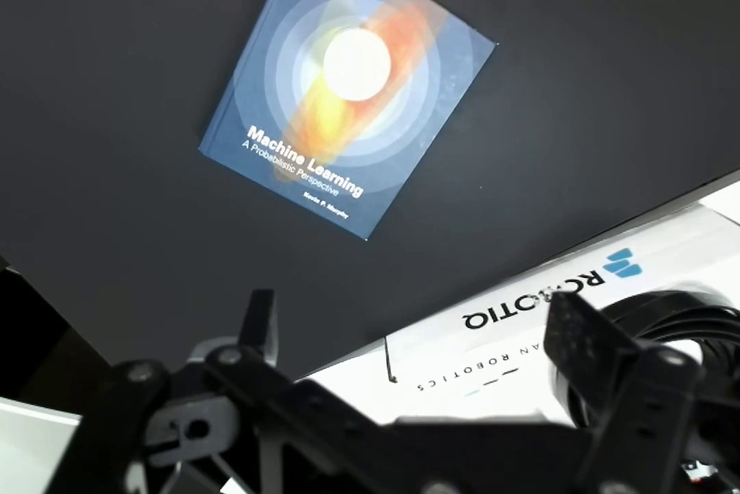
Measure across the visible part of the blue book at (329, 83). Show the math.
Real span: about 20.6 cm
Opposite edges: (248, 41), (433, 138)
Span in the image = sqrt((433 - 248)^2 + (138 - 41)^2) = 209 px
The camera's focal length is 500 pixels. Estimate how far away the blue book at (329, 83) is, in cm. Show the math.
Distance = focal length * real span / span in the image = 500 * 20.6 / 209 = 49.3 cm
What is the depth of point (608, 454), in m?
0.077
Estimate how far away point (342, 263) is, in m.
0.633
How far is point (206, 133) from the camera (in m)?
0.518
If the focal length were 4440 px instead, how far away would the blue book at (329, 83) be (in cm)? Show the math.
Distance = focal length * real span / span in the image = 4440 * 20.6 / 209 = 437.6 cm
